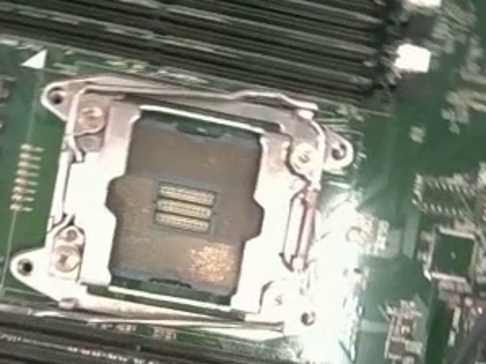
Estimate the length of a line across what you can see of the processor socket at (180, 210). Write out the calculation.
Real size ≈ 7.4 cm
Edge pixels: (168, 320), (195, 92)
Apparent size = sqrt((195 - 168)^2 + (320 - 92)^2) = 230 px
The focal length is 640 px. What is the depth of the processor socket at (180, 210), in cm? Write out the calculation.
Distance = focal length * real size / apparent size = 640 * 7.4 / 230 = 20.6 cm
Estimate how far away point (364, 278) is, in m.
0.214
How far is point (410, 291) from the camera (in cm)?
21.5
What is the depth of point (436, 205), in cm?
21.4
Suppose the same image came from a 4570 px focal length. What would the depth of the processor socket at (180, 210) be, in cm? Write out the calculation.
Distance = focal length * real size / apparent size = 4570 * 7.4 / 230 = 147.0 cm
